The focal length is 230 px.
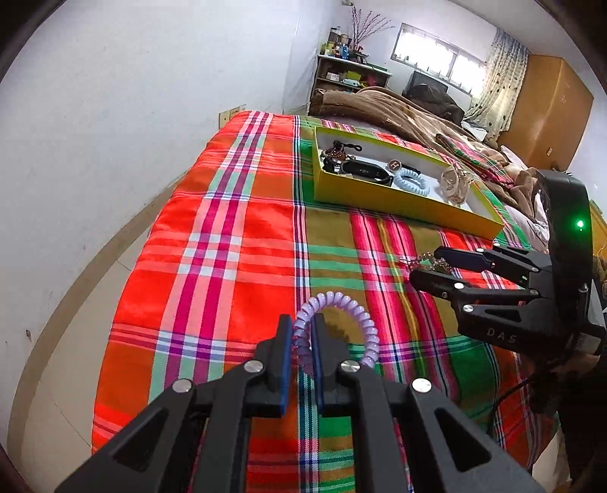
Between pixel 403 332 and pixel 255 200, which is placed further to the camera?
pixel 255 200

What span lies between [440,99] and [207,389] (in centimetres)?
269.1

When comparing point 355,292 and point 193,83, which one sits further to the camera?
point 193,83

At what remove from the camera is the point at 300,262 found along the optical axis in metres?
0.174

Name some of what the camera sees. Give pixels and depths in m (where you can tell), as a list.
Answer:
- shelf [349, 72]: 1.750 m
- wooden wardrobe [546, 110]
- white wall [114, 114]
- bright plaid cloth [235, 243]: 0.173 m
- lilac spiral hair tie [347, 307]

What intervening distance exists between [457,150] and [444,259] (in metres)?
0.764

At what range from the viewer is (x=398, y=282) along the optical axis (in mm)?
179

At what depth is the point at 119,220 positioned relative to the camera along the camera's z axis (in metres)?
0.648

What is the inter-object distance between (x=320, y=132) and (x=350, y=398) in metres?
0.329

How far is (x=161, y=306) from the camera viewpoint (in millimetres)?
128

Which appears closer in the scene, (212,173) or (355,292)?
(355,292)

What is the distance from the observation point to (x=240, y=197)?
20.7 cm

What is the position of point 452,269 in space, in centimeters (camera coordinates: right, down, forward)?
(15.6, 0.9, 20.1)

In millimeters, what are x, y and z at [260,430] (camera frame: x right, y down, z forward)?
(-20, 88, 97)

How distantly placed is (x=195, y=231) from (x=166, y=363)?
0.104 m

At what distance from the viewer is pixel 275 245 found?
17.9 centimetres

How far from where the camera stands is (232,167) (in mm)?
242

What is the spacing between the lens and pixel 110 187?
1.816 feet
